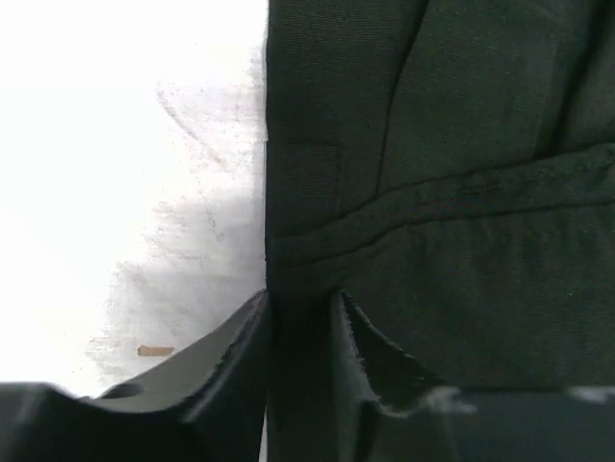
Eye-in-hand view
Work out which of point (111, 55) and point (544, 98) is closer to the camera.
point (111, 55)
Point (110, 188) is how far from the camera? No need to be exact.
I'd estimate 5 inches.
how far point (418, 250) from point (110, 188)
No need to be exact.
Somewhere around 4 inches.
